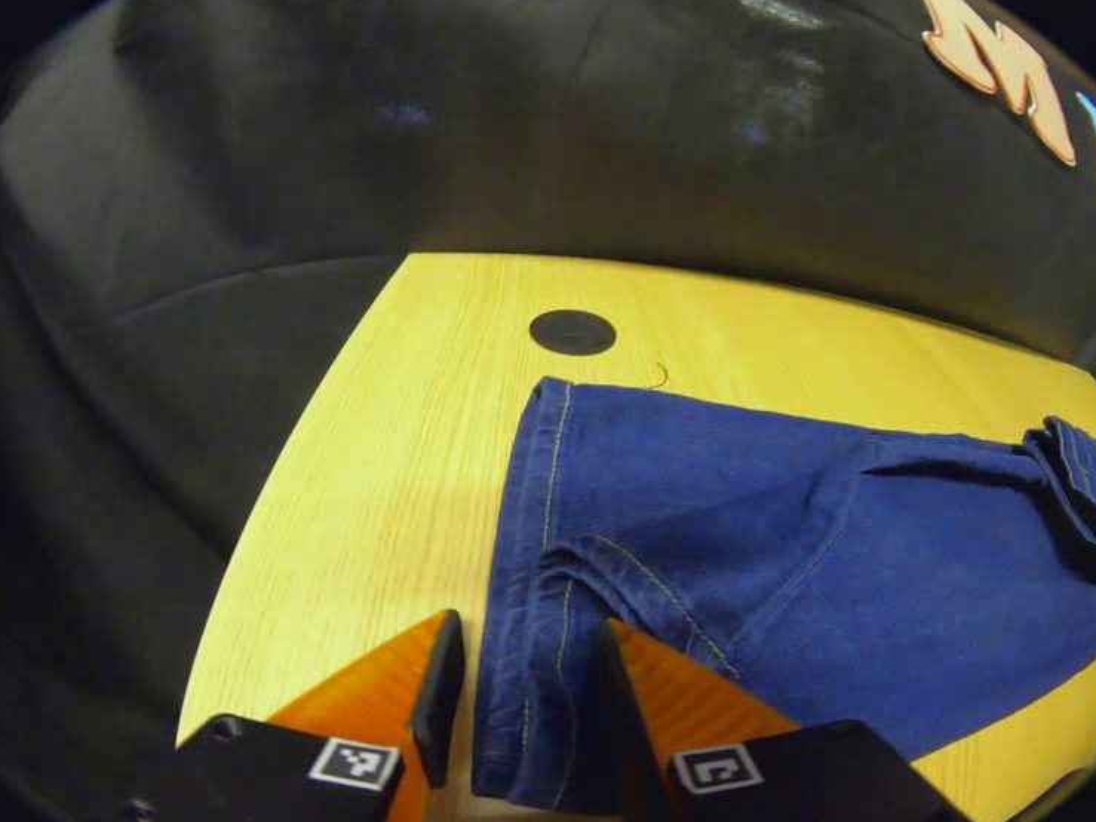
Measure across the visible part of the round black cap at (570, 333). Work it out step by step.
Actual size: about 5.4 cm
Edges: (530, 333), (616, 333)
Size in the image = 616 - 530 = 86 px
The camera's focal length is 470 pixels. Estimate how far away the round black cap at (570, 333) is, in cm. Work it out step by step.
Depth = focal length * actual size / size in the image = 470 * 5.4 / 86 = 29.5 cm
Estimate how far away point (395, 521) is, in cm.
17.6
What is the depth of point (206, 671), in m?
0.119
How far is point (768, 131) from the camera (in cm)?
25.4
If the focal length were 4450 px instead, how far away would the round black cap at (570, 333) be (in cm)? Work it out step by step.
Depth = focal length * actual size / size in the image = 4450 * 5.4 / 86 = 279.4 cm
